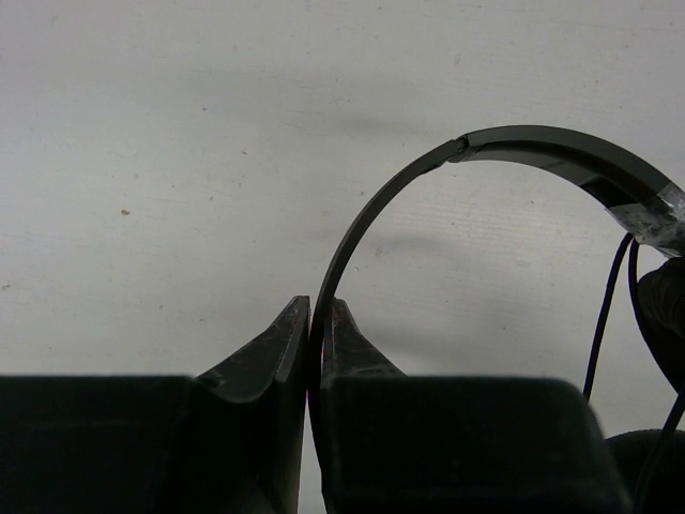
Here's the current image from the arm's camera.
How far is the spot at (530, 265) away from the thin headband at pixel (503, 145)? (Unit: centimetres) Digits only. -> 18.4
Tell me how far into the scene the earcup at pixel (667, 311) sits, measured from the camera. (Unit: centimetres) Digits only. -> 13.2
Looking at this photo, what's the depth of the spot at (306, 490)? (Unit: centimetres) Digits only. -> 31.5
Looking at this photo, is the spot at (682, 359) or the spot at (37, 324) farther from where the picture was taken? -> spot at (37, 324)
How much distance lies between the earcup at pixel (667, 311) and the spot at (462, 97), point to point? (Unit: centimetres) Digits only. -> 21.8
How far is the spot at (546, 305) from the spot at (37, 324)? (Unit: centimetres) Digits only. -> 39.4
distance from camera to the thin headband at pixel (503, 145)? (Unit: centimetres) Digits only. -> 13.9
